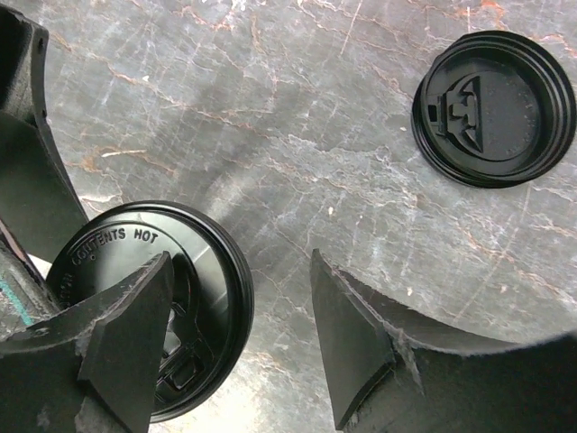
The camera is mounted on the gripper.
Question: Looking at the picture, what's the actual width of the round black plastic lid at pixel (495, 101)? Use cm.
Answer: My estimate is 9.1 cm.

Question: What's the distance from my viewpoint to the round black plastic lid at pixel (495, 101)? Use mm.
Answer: Close to 240 mm.

